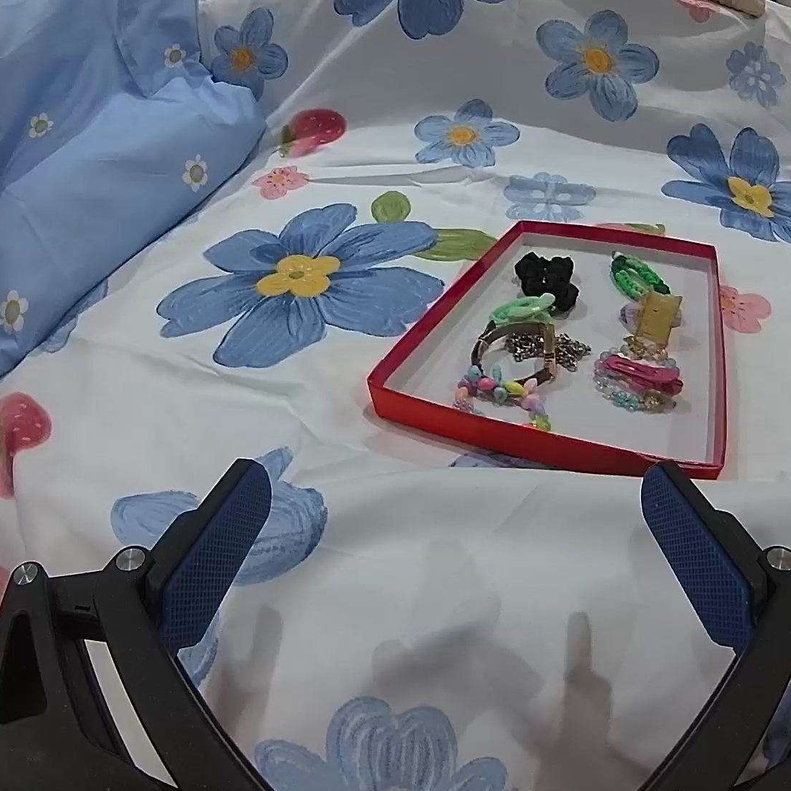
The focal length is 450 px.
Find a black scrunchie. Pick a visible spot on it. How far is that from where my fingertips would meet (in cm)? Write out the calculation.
Where the fingertips would meet: pixel (455, 453), depth ≈ 13.1 cm
Black scrunchie: pixel (538, 275), depth ≈ 38.7 cm
Forward = object depth − fingertip depth = 38.7 − 13.1 = 25.6 cm
Right of the fingertips ≈ 7.3 cm
Down from the fingertips ≈ -9.0 cm
Total distance = √(forward² + right² + down²) = √(25.6² + 7.3² + (-9.0)²) = 28.1 cm
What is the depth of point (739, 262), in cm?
39.8
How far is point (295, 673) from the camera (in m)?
0.114
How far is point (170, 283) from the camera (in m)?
0.403
